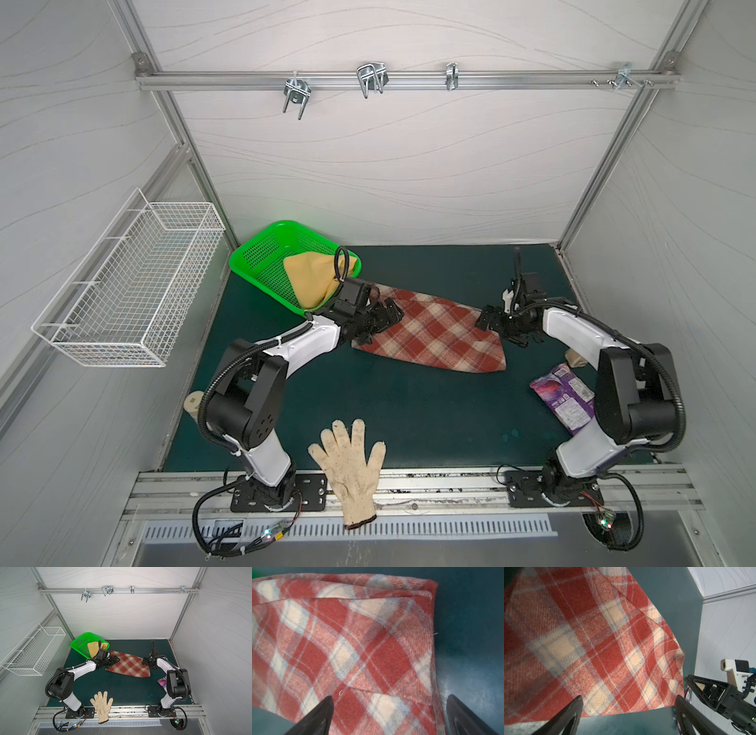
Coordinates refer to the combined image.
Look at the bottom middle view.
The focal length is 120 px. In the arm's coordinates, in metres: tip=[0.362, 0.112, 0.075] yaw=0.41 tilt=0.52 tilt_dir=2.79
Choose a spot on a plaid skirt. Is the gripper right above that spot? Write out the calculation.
Plaid skirt: at (342, 641)
Going straight down, the gripper lands at: (399, 680)
Offset right in the picture ≈ -0.078 m
Offset up in the picture ≈ 0.034 m
Picture right, in the arm's axes = (cos(yaw), sin(yaw)) = (cos(0.41), sin(0.41)) = (0.917, 0.399)
Picture up, in the arm's axes = (-sin(yaw), cos(yaw)) = (-0.399, 0.917)
Move = offset right · picture right + offset up · picture up = -0.078 · (0.917, 0.399) + 0.034 · (-0.399, 0.917) = (-0.085, 0.000) m
Goal = tip + move = (0.362, 0.112) + (-0.085, 0.000) = (0.277, 0.112) m
Distance to move = √((-0.085)² + 0.000²) = 0.085 m
Lined up (within 0.02 m)? 0.085 ≥ 0.02, so no
